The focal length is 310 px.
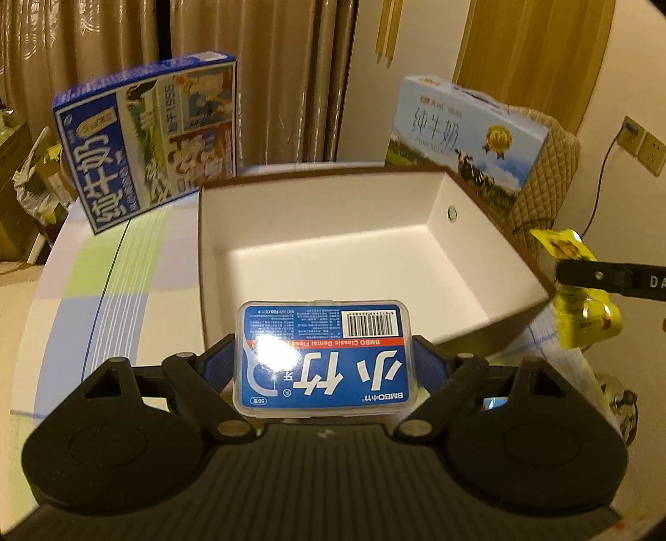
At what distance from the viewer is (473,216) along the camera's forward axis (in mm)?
386

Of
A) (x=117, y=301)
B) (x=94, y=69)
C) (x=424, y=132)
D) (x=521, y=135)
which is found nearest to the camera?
(x=117, y=301)

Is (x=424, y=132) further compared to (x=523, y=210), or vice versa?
(x=523, y=210)

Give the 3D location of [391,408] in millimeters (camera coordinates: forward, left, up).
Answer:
(113, -26, -57)

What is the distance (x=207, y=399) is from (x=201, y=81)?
1.468ft

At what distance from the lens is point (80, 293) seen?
32.8cm

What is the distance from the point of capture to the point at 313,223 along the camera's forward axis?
42.3 cm

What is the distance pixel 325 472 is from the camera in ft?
0.157

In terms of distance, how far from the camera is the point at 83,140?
0.969 feet

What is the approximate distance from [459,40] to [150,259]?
2.289ft

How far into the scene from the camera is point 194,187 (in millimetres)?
487

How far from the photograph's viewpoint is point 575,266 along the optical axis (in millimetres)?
152

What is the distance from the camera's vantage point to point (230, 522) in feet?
0.112

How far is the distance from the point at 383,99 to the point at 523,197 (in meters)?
0.526

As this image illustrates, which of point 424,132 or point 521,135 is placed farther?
point 424,132

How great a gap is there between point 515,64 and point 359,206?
539 mm

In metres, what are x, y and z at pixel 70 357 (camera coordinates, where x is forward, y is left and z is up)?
(0.266, 0.307, -0.112)
